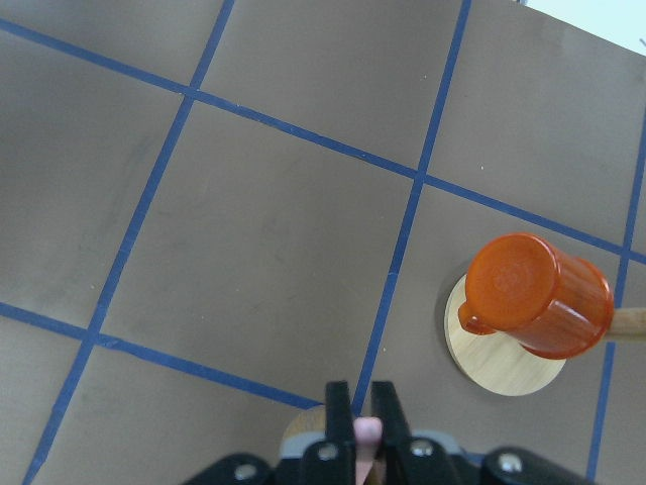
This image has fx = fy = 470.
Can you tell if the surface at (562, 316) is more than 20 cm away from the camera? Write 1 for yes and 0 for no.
1
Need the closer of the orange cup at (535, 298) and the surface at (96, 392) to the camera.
The orange cup at (535, 298) is closest.
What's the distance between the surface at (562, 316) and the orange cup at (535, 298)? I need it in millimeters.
Around 21 mm.
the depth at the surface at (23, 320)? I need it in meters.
Maybe 0.391 m.
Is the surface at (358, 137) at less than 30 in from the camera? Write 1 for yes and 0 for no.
1
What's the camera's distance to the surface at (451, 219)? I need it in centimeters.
46.8 cm, roughly.
